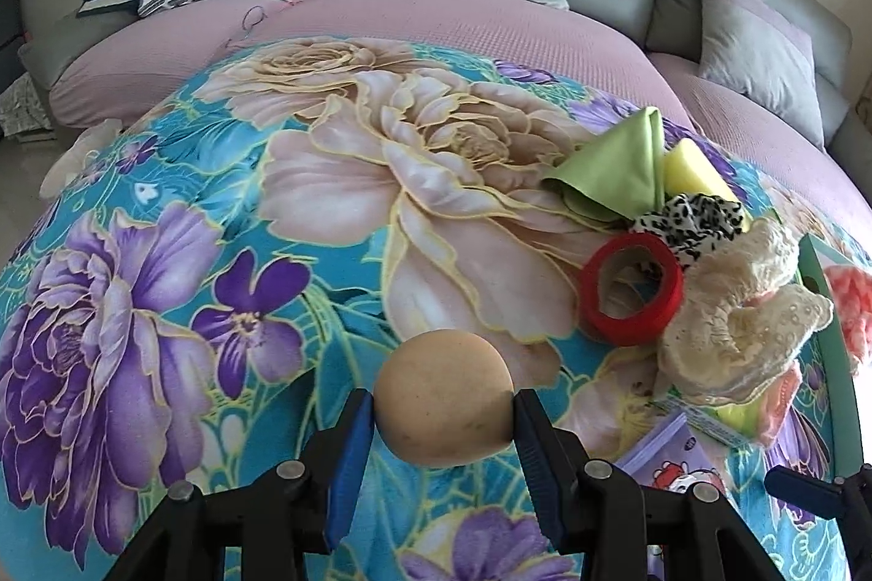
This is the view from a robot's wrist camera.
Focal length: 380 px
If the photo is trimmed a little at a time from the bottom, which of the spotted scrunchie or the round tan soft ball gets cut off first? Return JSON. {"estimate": "the round tan soft ball"}
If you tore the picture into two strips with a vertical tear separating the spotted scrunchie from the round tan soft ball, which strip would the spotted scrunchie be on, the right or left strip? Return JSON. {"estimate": "right"}
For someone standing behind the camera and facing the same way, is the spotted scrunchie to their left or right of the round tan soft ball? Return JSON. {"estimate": "right"}
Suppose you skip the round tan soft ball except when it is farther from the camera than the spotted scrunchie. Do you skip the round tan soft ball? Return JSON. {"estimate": "yes"}
